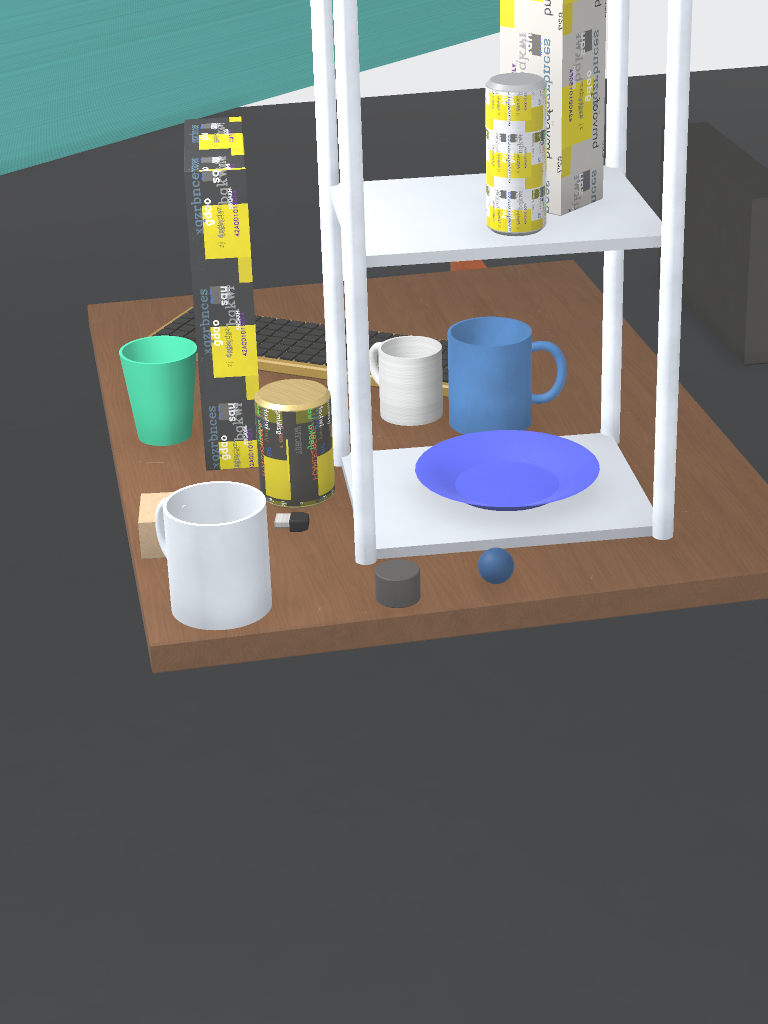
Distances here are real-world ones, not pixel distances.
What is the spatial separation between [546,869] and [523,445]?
901 millimetres

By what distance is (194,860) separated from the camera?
2801mm

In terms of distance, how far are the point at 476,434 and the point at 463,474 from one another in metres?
0.062

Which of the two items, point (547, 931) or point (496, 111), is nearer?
point (496, 111)

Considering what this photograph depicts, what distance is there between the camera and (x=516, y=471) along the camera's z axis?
201.7 cm

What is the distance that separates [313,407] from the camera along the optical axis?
1944mm

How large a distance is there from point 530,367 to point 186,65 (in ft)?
14.202

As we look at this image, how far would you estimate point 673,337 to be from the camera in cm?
181.7

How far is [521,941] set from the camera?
2621 millimetres

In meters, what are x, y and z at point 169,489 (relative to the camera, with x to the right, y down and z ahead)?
(-0.214, -0.022, 2.037)

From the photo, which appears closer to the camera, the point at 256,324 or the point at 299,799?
the point at 256,324

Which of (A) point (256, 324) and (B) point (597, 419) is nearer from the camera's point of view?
(B) point (597, 419)

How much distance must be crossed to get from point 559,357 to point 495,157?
1.315ft

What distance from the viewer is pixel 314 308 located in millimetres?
2494

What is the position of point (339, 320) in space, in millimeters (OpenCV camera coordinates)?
(-44, -188, 2007)

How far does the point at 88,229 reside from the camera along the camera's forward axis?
5341 millimetres

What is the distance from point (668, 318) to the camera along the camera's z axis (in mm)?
1810
